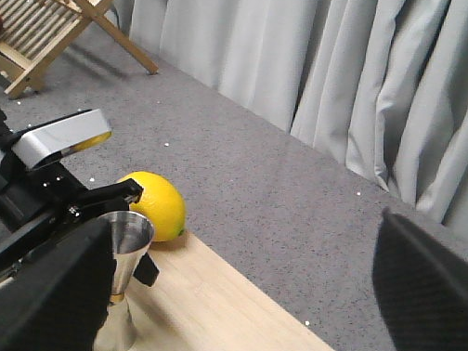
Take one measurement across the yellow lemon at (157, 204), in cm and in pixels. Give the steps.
True size ≈ 8.3 cm
Endpoints: (133, 171), (180, 234)
Apparent size = √((180 − 133)² + (234 − 171)²) = 79 px
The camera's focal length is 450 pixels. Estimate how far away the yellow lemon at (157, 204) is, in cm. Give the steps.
Depth = focal length × true size / apparent size = 450 × 8.3 / 79 = 47.3 cm
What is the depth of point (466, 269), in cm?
8.7
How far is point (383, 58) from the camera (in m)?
0.64
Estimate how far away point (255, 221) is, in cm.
58.4
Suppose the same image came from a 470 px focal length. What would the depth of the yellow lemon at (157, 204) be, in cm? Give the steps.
Depth = focal length × true size / apparent size = 470 × 8.3 / 79 = 49.4 cm
